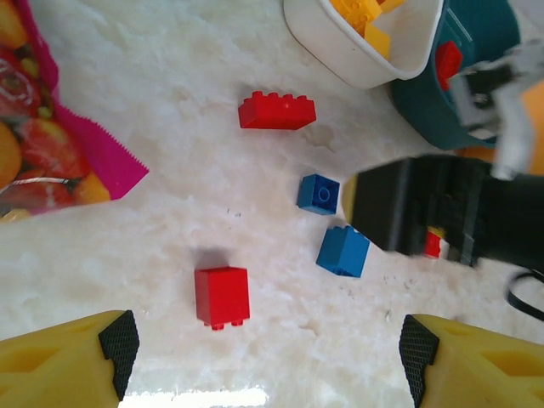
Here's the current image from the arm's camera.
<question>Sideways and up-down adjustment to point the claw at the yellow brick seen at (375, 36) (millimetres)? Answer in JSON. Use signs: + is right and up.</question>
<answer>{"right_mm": 114, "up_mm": 80}</answer>
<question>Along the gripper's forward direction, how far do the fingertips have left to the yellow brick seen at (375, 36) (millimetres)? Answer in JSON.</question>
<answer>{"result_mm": 334}</answer>
